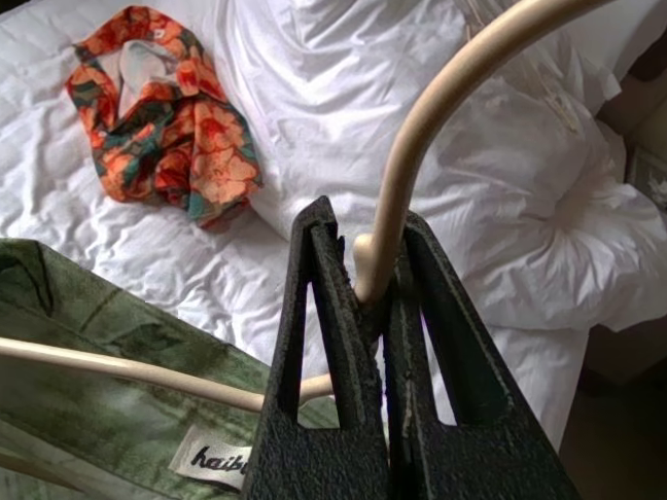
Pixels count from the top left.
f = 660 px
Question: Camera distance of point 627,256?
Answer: 116.3 centimetres

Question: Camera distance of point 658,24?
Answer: 132.9 centimetres

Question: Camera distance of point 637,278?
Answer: 117.5 centimetres

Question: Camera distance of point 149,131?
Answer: 98.0 centimetres

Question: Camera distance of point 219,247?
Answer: 101.8 centimetres

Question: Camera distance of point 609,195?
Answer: 126.3 centimetres

